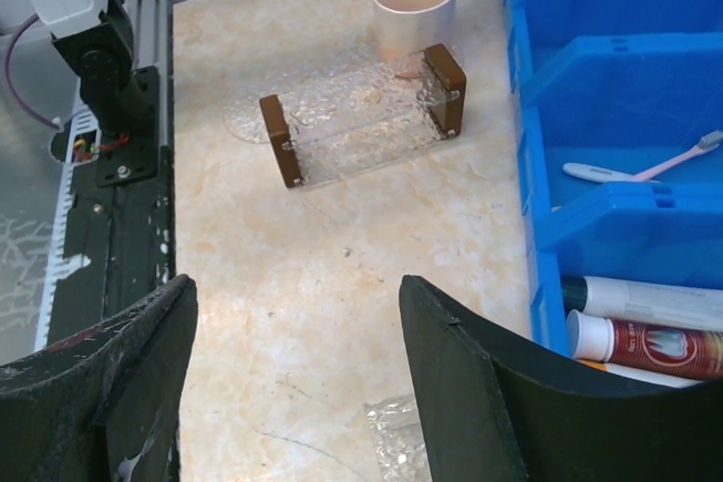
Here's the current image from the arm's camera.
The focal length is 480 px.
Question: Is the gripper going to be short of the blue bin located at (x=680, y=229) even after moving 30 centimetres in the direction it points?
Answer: no

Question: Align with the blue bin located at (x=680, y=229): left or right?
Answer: For alignment with the blue bin located at (x=680, y=229), the direction of travel is right.

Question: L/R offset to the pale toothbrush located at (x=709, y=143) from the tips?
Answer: To line the gripper up with the pale toothbrush located at (x=709, y=143), it needs to move 35.2 centimetres right.

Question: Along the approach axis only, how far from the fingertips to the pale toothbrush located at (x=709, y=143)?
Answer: Looking down the gripper's axis, the fingertips are behind the pale toothbrush located at (x=709, y=143) by 23.8 centimetres.

